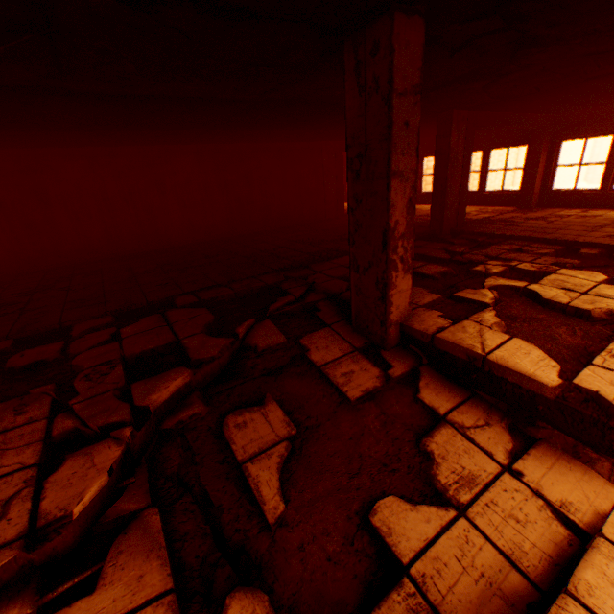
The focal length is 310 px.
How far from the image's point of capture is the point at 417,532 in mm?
1954

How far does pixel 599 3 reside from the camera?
192 centimetres

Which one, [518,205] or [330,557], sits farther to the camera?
[518,205]

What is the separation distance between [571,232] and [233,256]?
292 inches

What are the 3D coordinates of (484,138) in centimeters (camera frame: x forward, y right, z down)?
(1106, 638, -607)

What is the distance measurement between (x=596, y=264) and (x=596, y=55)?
311 centimetres

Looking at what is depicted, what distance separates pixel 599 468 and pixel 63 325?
294 inches

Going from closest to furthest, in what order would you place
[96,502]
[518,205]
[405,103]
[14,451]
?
1. [96,502]
2. [14,451]
3. [405,103]
4. [518,205]

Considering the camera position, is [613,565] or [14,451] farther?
[14,451]

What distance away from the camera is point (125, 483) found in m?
2.10

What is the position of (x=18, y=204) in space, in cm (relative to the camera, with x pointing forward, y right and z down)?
(708, -665, -236)

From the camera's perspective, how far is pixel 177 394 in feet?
9.23

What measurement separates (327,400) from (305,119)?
5.81m

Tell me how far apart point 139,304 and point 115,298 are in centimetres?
66

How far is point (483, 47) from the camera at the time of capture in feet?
11.1

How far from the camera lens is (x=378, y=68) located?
256 cm

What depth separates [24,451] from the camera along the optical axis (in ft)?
7.19

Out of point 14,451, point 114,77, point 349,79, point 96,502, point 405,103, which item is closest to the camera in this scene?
point 96,502

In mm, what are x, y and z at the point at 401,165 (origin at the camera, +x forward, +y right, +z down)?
(2822, 869, -1301)

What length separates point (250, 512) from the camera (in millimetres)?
2092

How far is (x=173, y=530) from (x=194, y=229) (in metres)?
8.67

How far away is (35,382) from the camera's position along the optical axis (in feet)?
10.2

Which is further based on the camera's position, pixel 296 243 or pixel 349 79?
pixel 296 243
